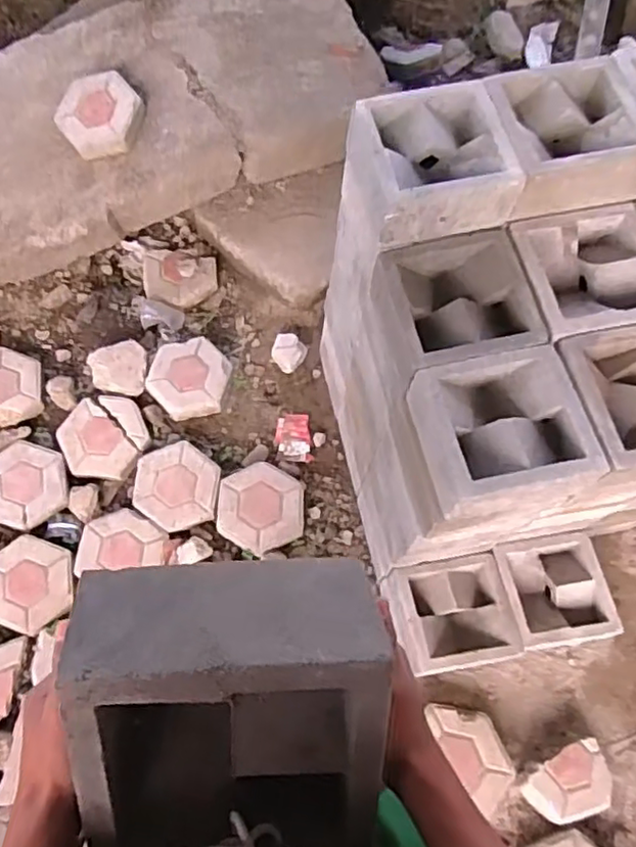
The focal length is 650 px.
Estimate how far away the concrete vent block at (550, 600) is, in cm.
130.4
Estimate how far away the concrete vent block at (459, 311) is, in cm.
99.8
